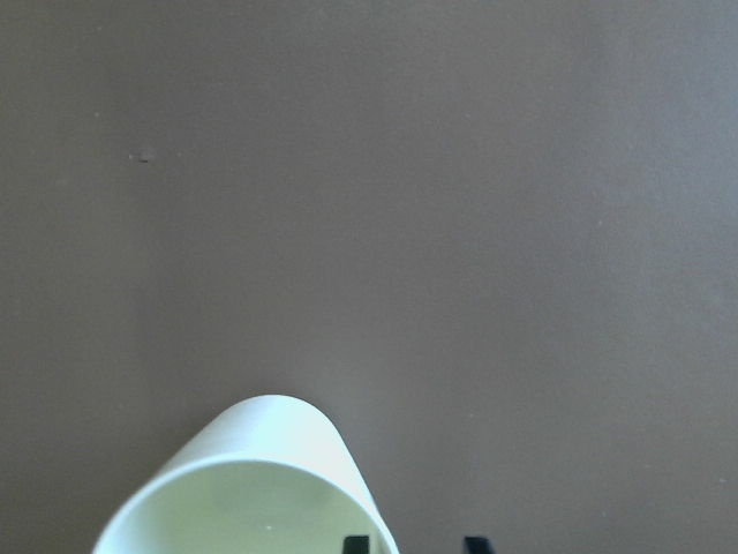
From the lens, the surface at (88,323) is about 21.0 centimeters away.
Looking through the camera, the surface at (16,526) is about 21.1 centimeters away.
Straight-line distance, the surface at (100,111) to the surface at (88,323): 8.3 centimeters.
